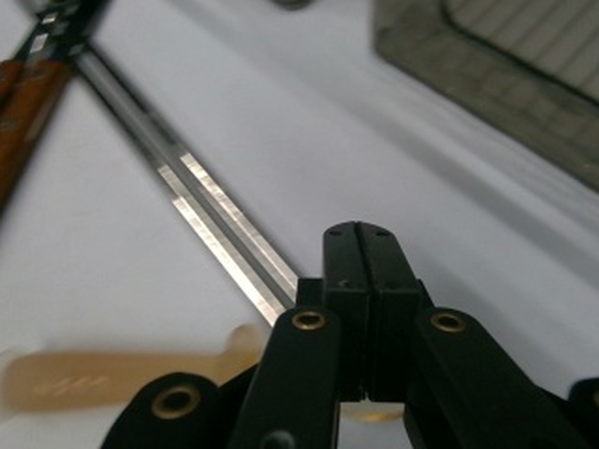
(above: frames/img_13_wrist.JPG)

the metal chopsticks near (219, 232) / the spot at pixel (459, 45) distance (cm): 11.1
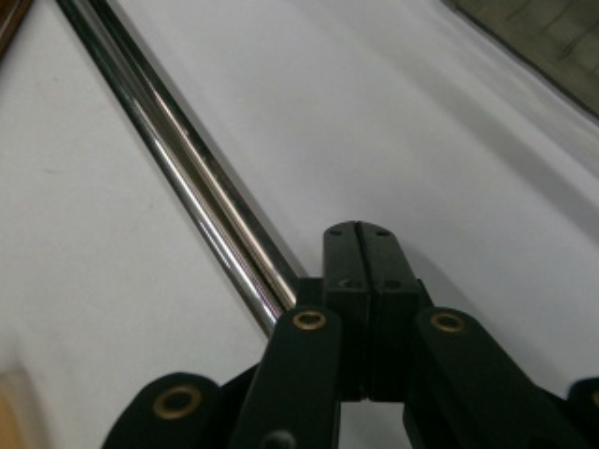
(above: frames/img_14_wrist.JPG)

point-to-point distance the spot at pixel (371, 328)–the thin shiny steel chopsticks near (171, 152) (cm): 8.1
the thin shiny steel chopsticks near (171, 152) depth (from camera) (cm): 12.2
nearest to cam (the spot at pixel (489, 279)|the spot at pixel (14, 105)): spot at pixel (489, 279)
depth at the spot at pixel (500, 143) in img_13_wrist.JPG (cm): 14.8
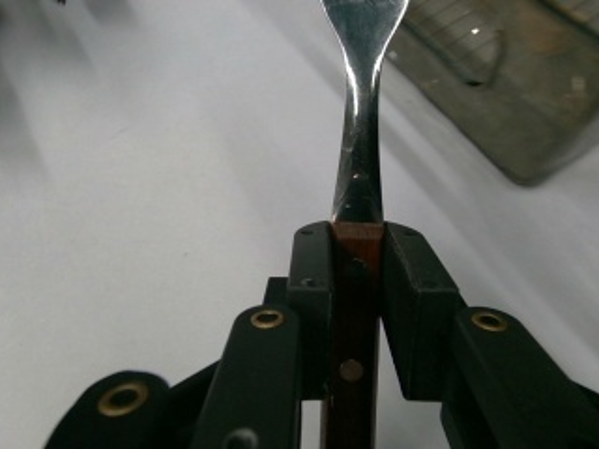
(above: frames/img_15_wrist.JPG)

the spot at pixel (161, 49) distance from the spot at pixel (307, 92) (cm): 9.4
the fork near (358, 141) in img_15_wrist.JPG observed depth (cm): 8.6
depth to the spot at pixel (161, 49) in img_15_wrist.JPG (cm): 23.5
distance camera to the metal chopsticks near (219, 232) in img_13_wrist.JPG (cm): 14.8
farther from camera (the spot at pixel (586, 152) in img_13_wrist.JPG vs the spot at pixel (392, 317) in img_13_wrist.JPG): spot at pixel (586, 152) in img_13_wrist.JPG
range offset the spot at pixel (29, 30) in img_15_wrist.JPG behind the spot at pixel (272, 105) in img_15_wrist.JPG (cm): 5.5
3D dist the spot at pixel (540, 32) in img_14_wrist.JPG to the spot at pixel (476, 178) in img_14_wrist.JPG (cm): 5.1
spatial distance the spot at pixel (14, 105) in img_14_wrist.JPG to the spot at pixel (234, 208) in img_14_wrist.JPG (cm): 8.2
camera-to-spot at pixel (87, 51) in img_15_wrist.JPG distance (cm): 24.4
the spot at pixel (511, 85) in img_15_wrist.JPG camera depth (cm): 13.7
